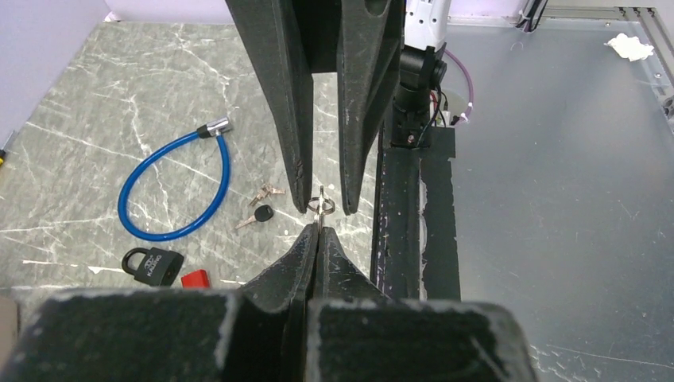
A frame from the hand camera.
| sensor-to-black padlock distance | 48.6 cm |
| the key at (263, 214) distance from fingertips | 41.6 cm |
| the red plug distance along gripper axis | 12.8 cm |
